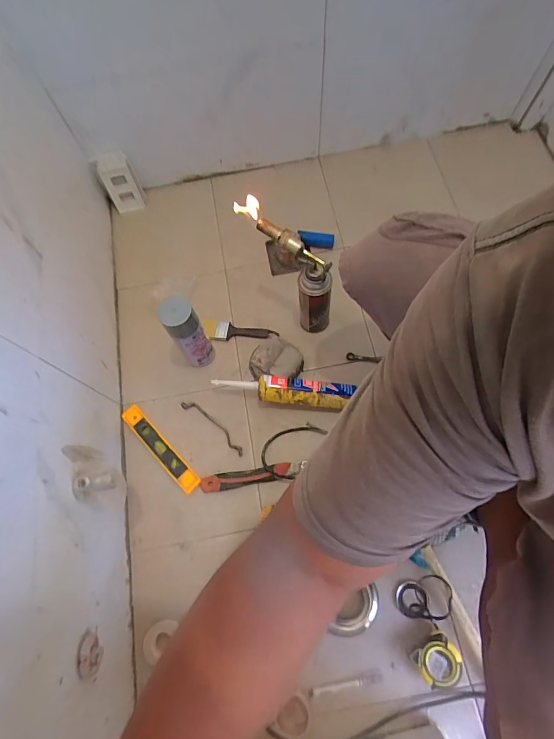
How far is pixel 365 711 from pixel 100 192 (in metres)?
1.22

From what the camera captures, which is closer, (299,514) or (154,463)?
(299,514)

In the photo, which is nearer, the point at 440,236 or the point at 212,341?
the point at 440,236

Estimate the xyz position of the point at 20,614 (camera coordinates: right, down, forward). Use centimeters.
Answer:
(-29.4, 28.0, 44.4)

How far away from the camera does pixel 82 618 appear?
56.5cm

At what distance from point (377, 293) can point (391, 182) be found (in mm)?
781

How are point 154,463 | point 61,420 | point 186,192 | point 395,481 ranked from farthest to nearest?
1. point 186,192
2. point 154,463
3. point 61,420
4. point 395,481

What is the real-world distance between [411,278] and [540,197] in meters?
0.31

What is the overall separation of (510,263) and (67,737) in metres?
0.71

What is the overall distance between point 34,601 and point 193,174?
3.432 feet

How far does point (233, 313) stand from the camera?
891 millimetres

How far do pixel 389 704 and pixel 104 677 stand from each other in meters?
0.46

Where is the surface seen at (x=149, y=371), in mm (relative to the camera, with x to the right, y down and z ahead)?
(-289, 4, 881)

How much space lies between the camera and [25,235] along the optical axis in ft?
2.02

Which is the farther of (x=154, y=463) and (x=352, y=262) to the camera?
(x=154, y=463)

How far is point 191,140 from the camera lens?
96.4 centimetres

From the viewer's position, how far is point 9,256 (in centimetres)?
56.9

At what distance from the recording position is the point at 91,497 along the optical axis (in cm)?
61.4

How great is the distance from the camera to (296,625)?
0.858ft

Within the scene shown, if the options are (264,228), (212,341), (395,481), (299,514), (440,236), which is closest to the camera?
(395,481)

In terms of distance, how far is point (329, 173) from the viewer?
106.6cm

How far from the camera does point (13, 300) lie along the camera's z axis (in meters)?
0.55

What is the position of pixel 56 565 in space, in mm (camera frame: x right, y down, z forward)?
(-299, 265, 526)
